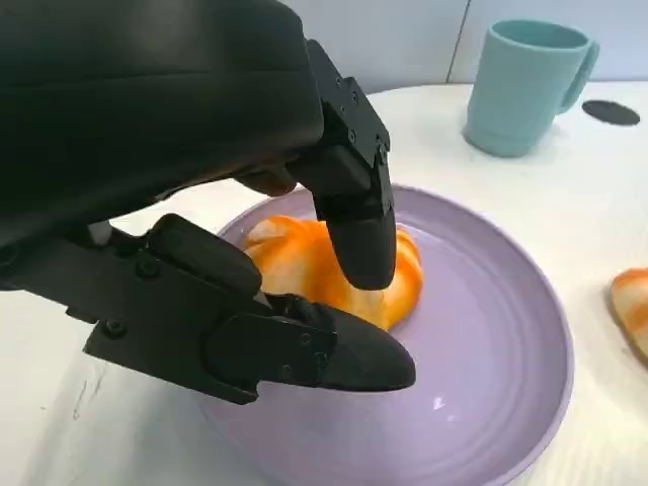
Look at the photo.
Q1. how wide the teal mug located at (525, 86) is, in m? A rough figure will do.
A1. 0.09 meters

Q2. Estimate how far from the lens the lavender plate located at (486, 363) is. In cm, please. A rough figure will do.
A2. 22 centimeters

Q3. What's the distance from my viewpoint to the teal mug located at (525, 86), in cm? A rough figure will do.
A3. 31 centimeters

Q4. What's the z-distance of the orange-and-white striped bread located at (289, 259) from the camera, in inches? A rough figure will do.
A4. 8 inches

